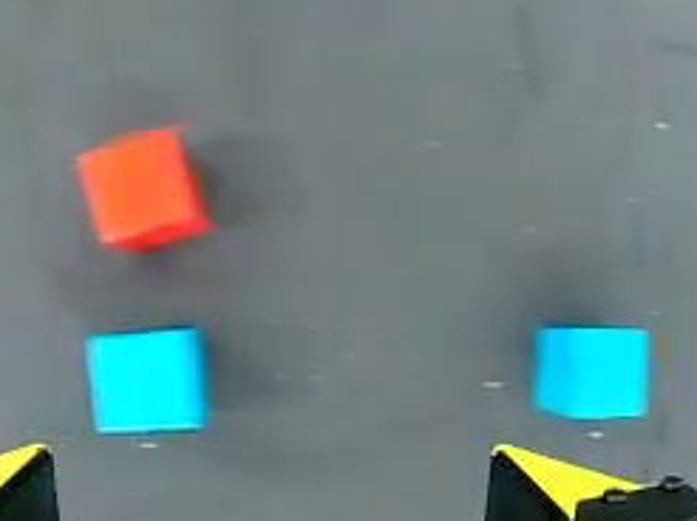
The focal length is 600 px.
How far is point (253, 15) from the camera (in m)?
0.22
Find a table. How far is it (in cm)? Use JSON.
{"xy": [361, 69], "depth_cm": 21.6}
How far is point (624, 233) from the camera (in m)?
0.21
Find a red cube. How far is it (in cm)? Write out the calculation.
Position in the image: (140, 188)
Endpoints: (89, 206), (198, 175)
Size in the image = √((198 − 89)² + (206 − 175)²) = 113 px
Real size ≈ 3.5 cm
Distance from the camera = focal length × real size ÷ size in the image = 600 × 3.5 ÷ 113 = 18.6 cm
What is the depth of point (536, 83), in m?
0.22
